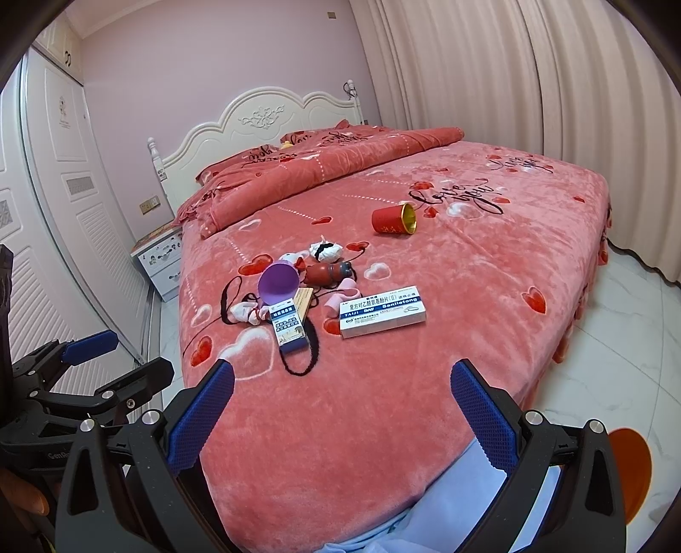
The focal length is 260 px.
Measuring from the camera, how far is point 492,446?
0.068 m

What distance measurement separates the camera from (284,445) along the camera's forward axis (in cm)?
23.4

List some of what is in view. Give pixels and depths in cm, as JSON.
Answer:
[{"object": "red cup", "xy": [393, 218], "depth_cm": 51.0}, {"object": "long flat box", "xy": [382, 312], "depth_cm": 33.4}]

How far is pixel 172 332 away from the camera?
135.3 cm

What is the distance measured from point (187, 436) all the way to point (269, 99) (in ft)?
7.676

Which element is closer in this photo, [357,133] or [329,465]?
[329,465]

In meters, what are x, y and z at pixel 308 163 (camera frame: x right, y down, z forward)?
(-0.128, -0.514, 0.992)

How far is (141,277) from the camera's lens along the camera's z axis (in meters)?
1.494

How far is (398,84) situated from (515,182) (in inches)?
70.30

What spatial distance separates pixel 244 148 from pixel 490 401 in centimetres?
223.8

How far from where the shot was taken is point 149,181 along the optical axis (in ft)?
4.912

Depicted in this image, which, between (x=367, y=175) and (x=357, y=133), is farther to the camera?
(x=357, y=133)

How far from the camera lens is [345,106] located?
2.045m

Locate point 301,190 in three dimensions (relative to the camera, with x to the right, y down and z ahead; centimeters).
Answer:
(-15.8, -40.0, 101.4)

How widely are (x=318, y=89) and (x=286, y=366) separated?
7.932ft

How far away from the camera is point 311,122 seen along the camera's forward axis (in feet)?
6.472

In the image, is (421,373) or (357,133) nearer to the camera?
(421,373)

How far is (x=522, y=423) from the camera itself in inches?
2.41
